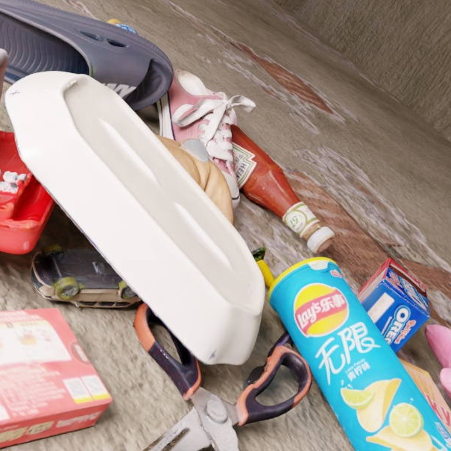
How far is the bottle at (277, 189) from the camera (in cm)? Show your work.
Edges: (232, 145), (331, 244)
Actual span parallel to the image plane ~ 17.6 cm
Span in the image = sqrt((331 - 232)**2 + (244 - 145)**2) = 140 px
Focal length ~ 680 px
Depth = focal length * actual span / span in the image = 680 * 17.6 / 140 = 85.5 cm
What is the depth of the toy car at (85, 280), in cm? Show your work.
Edges: (32, 283), (135, 294)
Actual span parallel to the image plane ~ 7.6 cm
Span in the image = sqrt((135 - 32)**2 + (294 - 283)**2) = 104 px
Depth = focal length * actual span / span in the image = 680 * 7.6 / 104 = 49.7 cm
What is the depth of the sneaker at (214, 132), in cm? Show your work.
Edges: (176, 70), (234, 207)
Actual span parallel to the image plane ~ 17.9 cm
Span in the image = sqrt((234 - 176)**2 + (207 - 70)**2) = 149 px
Depth = focal length * actual span / span in the image = 680 * 17.9 / 149 = 81.7 cm
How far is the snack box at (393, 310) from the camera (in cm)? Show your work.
Edges: (367, 281), (419, 329)
Actual span parallel to the image plane ~ 7.5 cm
Span in the image = sqrt((419 - 367)**2 + (329 - 281)**2) = 71 px
Depth = focal length * actual span / span in the image = 680 * 7.5 / 71 = 71.8 cm
